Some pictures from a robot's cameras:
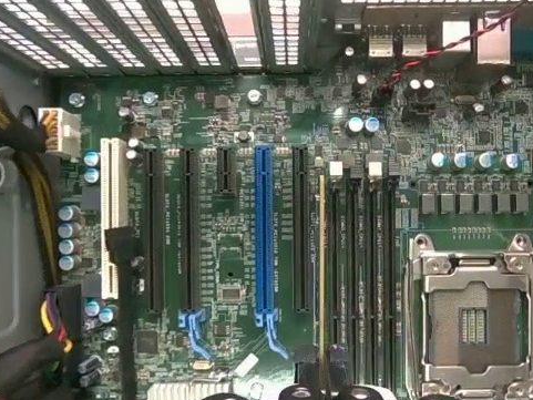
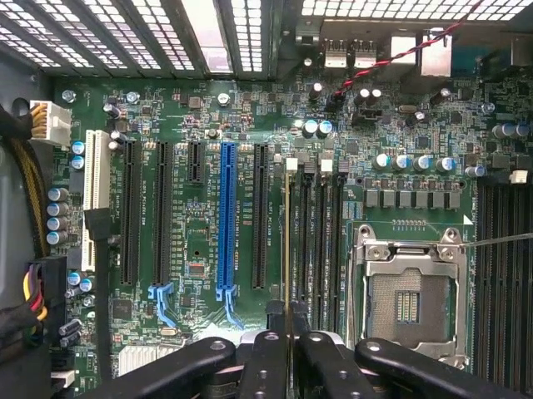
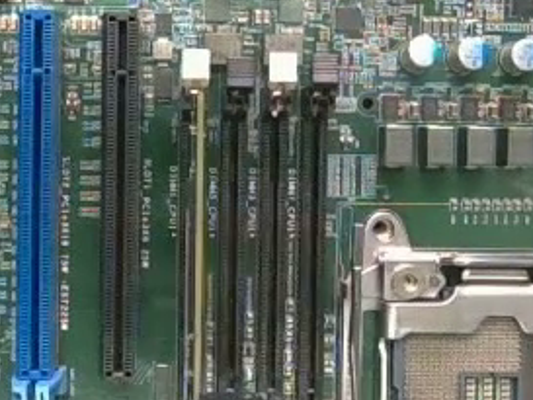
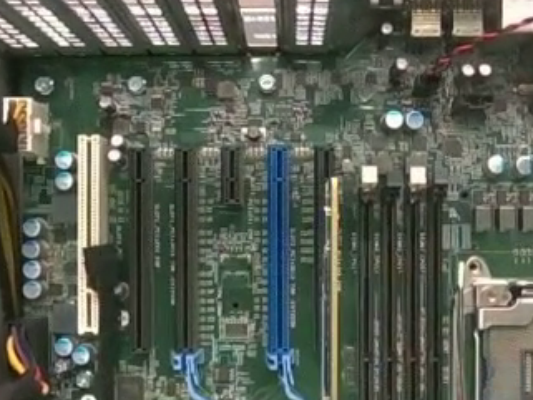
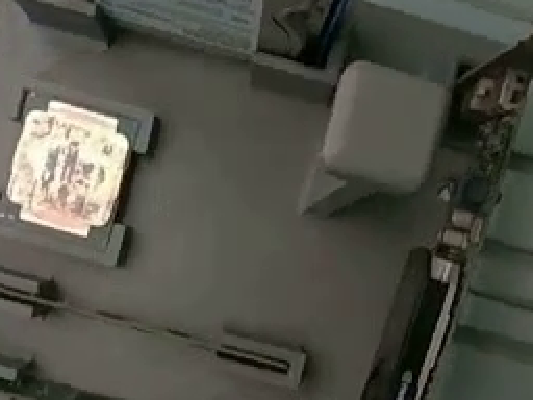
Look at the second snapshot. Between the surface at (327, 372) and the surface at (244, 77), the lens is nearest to the surface at (327, 372).
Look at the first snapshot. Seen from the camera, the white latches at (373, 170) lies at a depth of 22.4 centimeters.
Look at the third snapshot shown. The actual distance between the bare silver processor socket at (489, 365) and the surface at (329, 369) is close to 4.1 centimeters.
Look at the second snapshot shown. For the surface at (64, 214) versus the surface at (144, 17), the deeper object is the surface at (64, 214).
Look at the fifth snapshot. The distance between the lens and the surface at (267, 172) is 35.2 centimeters.
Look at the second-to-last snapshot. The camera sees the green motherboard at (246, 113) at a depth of 29.8 centimeters.
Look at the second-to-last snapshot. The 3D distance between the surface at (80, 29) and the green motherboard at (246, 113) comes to 7.8 centimeters.
